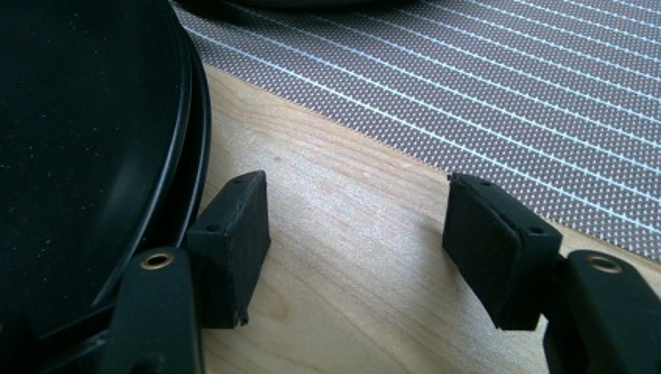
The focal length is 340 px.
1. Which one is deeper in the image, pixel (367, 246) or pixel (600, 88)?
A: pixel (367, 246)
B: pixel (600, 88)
B: pixel (600, 88)
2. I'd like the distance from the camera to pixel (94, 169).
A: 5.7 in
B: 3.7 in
B: 3.7 in
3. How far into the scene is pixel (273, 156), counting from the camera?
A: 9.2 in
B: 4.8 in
B: 4.8 in
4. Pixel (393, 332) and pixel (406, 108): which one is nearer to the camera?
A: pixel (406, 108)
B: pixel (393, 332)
B: pixel (393, 332)
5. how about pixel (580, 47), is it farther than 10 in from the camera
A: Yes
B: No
B: No
